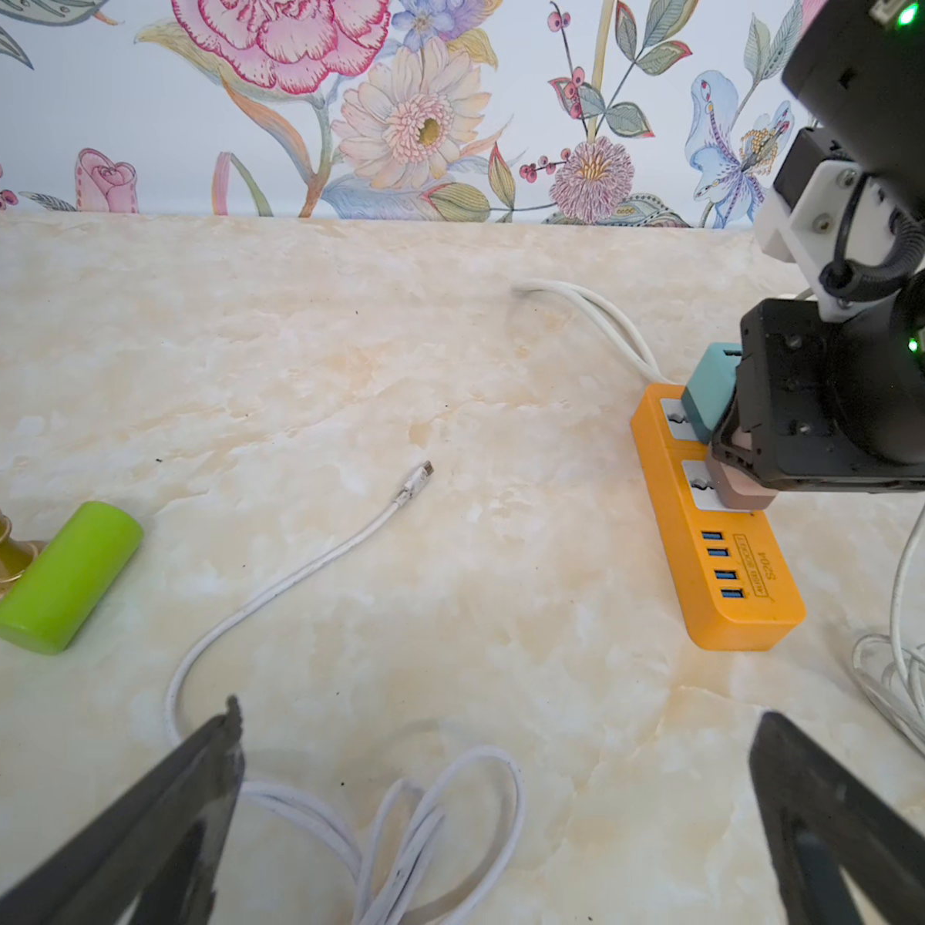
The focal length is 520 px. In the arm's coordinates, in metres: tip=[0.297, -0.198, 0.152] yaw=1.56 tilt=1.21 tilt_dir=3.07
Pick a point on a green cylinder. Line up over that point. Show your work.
Green cylinder: pixel (36, 618)
Going straight down, the gripper lands at: (442, 854)
Gap right in the image ~ -0.168 m
Gap up in the image ~ 0.066 m
Image right, in the arm's axes = (cos(yaw), sin(yaw)) = (cos(1.56), sin(1.56)) = (0.011, 1.000)
Image up, in the arm's axes = (-sin(yaw), cos(yaw)) = (-1.000, 0.011)
Move = gap right * image right + gap up * image up = -0.168 * (0.011, 1.000) + 0.066 * (-1.000, 0.011) = (-0.068, -0.167) m
Goal = tip + move = (0.297, -0.198) + (-0.068, -0.167) = (0.229, -0.365) m
Length of the move = sqrt((-0.068)**2 + (-0.167)**2) = 0.180 m
Lined up to begin with (within 0.02 m)? 0.180 >= 0.02, so no
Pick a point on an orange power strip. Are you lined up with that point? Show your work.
Orange power strip: pixel (734, 583)
Going straight down, the gripper lands at: (442, 854)
Gap right in the image ~ 0.133 m
Gap up in the image ~ 0.099 m
Image right, in the arm's axes = (cos(yaw), sin(yaw)) = (cos(1.56), sin(1.56)) = (0.011, 1.000)
Image up, in the arm's axes = (-sin(yaw), cos(yaw)) = (-1.000, 0.011)
Move = gap right * image right + gap up * image up = 0.133 * (0.011, 1.000) + 0.099 * (-1.000, 0.011) = (-0.098, 0.134) m
Goal = tip + move = (0.297, -0.198) + (-0.098, 0.134) = (0.199, -0.064) m
Length of the move = sqrt((-0.098)**2 + 0.134**2) = 0.166 m
Lined up (within 0.02 m)? 0.166 >= 0.02, so no
